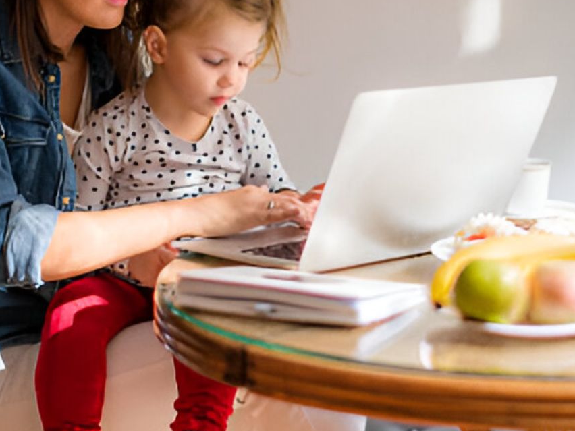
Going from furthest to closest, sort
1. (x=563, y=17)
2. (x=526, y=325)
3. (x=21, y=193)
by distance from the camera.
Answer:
(x=563, y=17) → (x=21, y=193) → (x=526, y=325)

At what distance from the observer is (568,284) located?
43.6 inches

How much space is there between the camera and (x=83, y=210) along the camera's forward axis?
1868mm

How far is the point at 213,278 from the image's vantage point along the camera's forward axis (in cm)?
121

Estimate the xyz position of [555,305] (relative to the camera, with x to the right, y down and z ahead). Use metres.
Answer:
(0.24, 0.08, 1.11)

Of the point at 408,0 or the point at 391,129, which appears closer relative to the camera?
the point at 391,129

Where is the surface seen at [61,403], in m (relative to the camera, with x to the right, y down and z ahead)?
(-0.27, 0.23, 1.49)

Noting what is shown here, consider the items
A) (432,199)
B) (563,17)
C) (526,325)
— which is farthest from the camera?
(563,17)

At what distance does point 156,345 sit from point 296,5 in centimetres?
138

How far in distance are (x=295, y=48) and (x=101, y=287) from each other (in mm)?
1280

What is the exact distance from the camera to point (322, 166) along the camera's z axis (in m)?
2.85

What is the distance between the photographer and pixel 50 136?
1732 millimetres

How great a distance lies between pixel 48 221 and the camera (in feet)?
4.98

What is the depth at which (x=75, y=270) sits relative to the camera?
154 cm

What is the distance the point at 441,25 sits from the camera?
2777 mm

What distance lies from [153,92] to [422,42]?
103cm

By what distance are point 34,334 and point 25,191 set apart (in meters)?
0.20

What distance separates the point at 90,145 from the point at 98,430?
0.52 meters

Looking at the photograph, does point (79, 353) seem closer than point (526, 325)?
No

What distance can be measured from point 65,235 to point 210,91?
45 centimetres

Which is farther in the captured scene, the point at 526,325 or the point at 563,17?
the point at 563,17

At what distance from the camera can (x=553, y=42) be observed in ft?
9.03

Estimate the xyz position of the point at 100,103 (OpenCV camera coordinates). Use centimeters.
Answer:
(-30, -18, 195)
